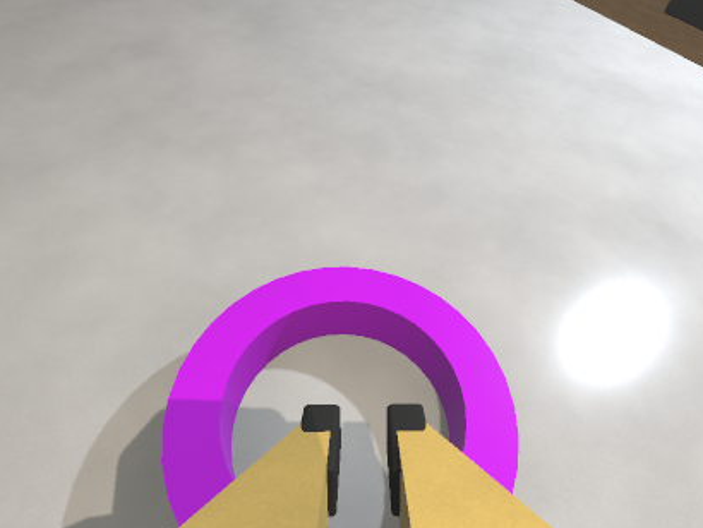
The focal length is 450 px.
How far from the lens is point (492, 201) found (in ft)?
0.793

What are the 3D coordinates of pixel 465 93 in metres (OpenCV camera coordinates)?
(0.080, -0.120, 0.311)

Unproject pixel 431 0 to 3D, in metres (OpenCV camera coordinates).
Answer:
(0.075, -0.246, 0.411)

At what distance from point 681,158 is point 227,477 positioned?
31.0cm

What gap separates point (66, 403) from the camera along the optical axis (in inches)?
6.46

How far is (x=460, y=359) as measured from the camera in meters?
0.155

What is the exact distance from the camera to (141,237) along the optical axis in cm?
21.3

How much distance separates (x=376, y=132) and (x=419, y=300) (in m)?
0.142

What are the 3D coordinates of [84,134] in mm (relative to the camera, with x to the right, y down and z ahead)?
(-150, -73, 258)

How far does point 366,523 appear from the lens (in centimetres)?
14.5

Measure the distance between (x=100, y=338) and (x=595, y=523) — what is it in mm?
187

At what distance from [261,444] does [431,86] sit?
0.258 metres

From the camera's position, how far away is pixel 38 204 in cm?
22.3

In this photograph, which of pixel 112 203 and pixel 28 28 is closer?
pixel 112 203

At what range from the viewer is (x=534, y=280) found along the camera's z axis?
209 mm

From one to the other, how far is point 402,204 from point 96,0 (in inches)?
12.76

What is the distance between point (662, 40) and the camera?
1.828m

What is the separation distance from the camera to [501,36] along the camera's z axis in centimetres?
37.2

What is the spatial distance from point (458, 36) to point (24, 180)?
0.322m
